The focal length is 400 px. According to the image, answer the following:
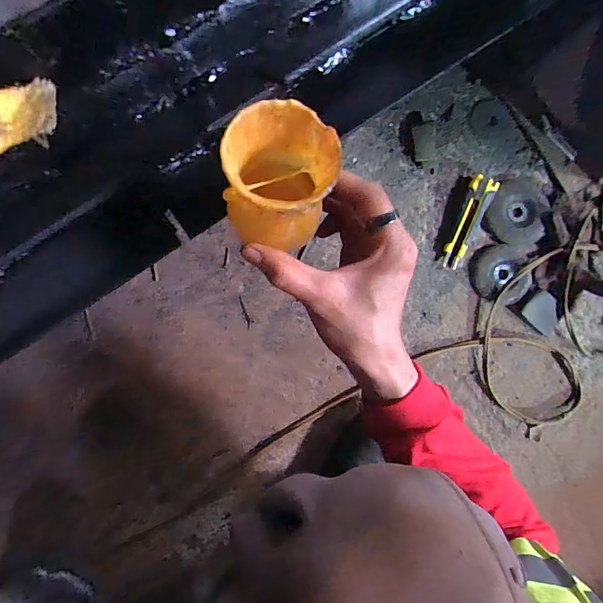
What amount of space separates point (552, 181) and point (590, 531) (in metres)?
0.53

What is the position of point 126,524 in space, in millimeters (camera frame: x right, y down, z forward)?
(-227, 288, 517)

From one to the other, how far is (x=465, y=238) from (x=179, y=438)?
479 millimetres

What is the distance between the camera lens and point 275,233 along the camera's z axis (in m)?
0.23

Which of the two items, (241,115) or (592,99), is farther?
(592,99)

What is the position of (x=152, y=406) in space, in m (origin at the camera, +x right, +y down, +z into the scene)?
(-0.196, 0.137, 0.525)

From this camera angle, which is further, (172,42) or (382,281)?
(172,42)

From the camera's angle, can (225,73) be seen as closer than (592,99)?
Yes

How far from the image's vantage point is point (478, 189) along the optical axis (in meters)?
0.56

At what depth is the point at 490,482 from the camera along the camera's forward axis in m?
0.29

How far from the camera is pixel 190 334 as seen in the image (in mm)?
529

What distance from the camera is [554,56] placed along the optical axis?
51.3 centimetres

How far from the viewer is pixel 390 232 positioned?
240mm

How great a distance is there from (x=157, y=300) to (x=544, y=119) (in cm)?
59.3

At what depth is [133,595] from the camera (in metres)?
0.49

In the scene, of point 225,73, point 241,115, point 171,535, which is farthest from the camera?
point 171,535

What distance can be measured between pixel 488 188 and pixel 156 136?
45.3 cm

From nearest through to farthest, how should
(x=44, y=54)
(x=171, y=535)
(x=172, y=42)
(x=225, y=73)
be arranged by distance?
(x=44, y=54) < (x=172, y=42) < (x=225, y=73) < (x=171, y=535)

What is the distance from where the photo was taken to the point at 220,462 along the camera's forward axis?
1.750 feet

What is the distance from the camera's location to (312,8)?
11.79 inches

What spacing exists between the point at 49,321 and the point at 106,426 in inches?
10.53

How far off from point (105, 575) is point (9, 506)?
15.1 cm

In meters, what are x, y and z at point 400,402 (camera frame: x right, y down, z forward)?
(0.067, 0.069, 0.272)
